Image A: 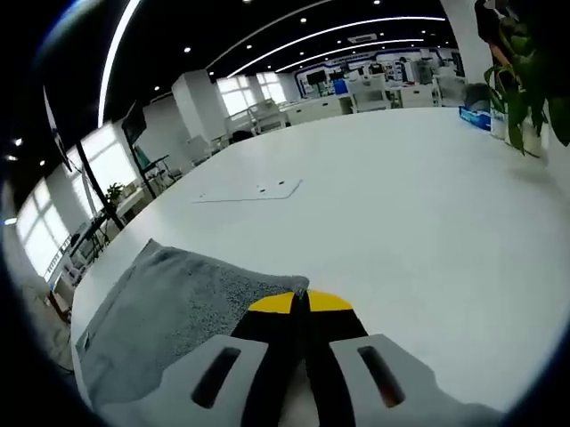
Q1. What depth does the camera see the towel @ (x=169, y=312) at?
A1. 14.3 centimetres

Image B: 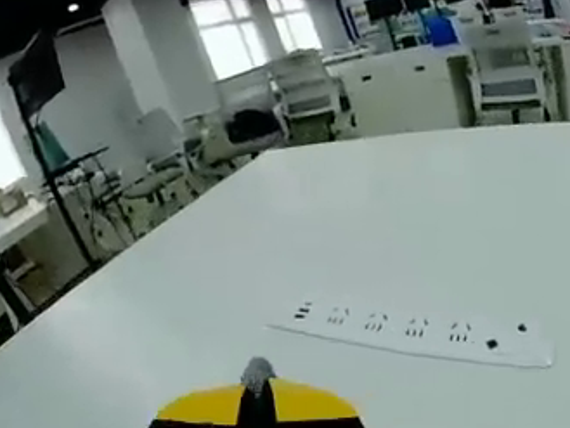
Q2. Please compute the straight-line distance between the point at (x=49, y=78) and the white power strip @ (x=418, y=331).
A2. 180.2 centimetres

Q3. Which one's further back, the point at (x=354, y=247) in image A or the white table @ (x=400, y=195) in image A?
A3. The white table @ (x=400, y=195) in image A

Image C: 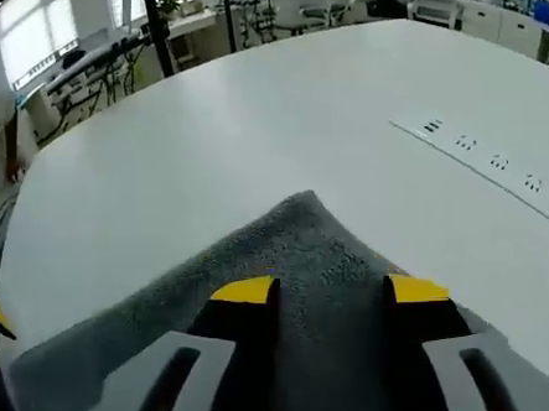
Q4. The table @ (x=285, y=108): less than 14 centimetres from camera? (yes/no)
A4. No

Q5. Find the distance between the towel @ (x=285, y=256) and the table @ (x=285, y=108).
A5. 20.4 centimetres

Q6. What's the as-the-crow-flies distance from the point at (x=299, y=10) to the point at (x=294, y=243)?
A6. 325.3 centimetres

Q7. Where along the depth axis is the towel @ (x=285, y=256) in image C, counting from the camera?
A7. 16.8 centimetres

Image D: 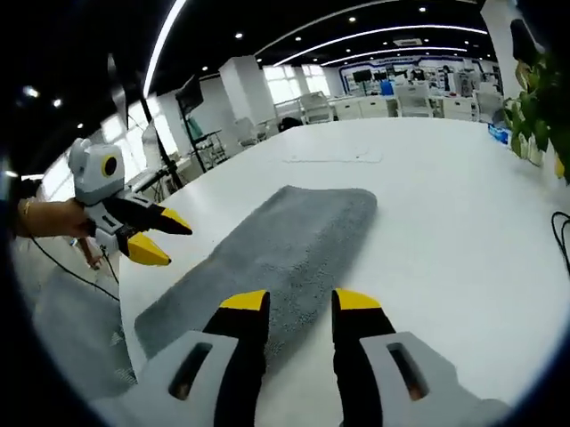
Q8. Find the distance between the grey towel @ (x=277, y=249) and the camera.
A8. 21.6 centimetres

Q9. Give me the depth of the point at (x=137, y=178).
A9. 320.8 centimetres

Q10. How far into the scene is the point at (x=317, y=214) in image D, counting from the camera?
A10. 24.8 centimetres

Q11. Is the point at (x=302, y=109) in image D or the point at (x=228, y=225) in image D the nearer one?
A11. The point at (x=228, y=225) in image D

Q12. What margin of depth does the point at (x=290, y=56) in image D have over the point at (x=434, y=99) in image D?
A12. 282.9 centimetres

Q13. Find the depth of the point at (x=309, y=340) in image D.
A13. 13.2 centimetres

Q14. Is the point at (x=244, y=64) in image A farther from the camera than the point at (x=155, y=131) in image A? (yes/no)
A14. Yes

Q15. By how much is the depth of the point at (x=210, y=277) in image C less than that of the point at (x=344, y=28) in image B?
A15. 589.5 centimetres

